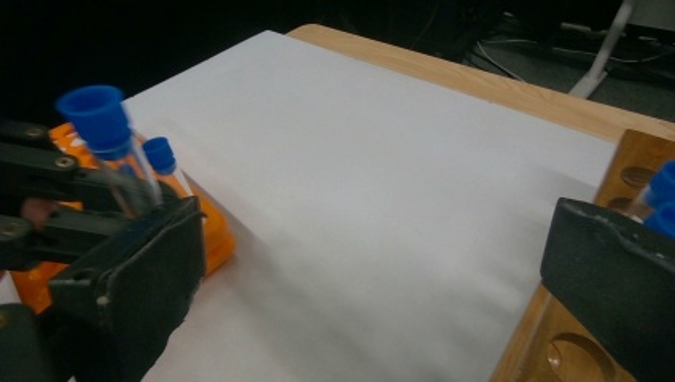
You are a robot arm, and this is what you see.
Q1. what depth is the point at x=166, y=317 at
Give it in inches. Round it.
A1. roughly 3 inches

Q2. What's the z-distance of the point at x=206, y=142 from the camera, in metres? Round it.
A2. roughly 0.39 metres

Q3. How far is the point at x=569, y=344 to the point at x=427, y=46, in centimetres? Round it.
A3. roughly 163 centimetres

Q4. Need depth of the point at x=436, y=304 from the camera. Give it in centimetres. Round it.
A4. roughly 24 centimetres

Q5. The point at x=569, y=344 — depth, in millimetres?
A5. roughly 136 millimetres

